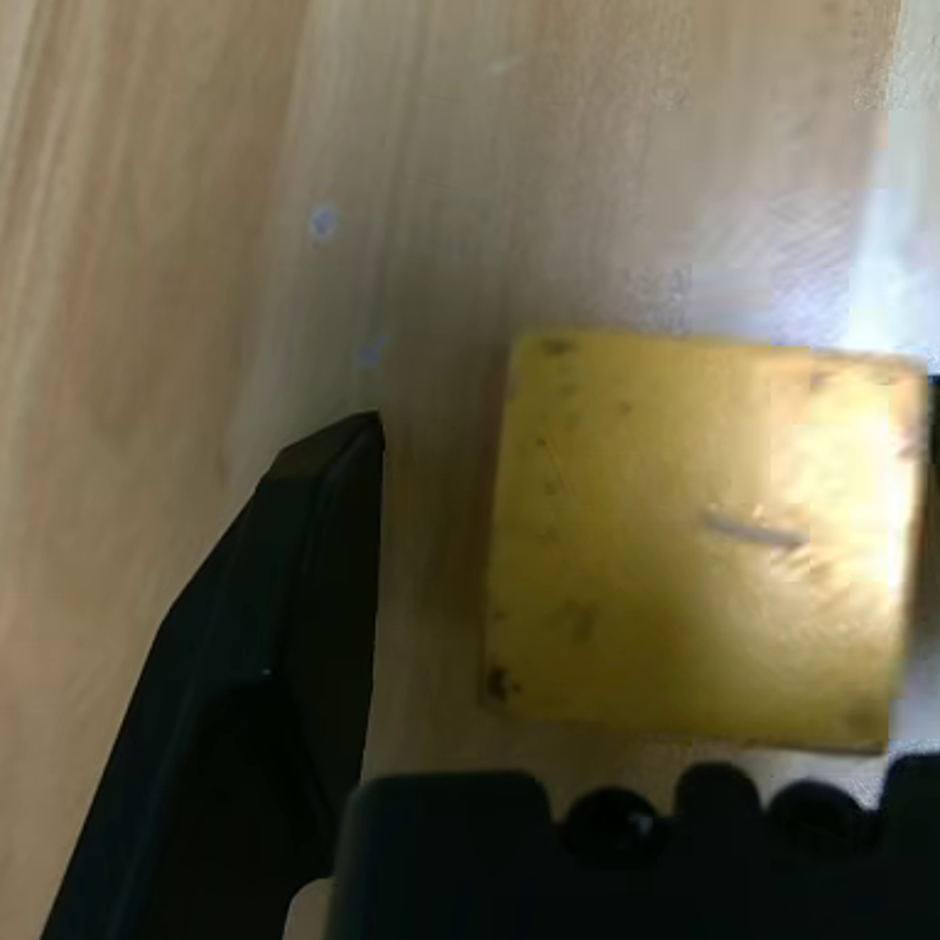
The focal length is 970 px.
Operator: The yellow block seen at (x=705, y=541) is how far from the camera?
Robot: Around 4.1 inches.
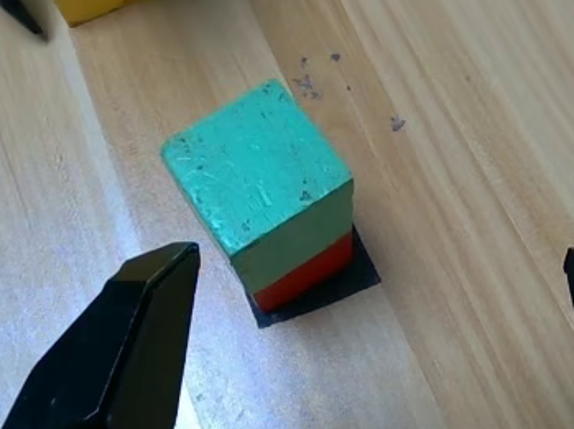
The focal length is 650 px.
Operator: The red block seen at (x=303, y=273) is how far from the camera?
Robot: Around 9.1 inches.
